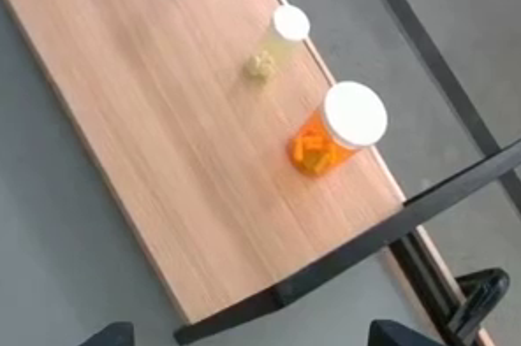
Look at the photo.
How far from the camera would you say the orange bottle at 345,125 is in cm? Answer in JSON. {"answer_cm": 36.2}
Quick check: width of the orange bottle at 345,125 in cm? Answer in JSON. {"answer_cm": 4.1}
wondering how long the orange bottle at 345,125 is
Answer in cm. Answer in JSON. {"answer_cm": 7.2}
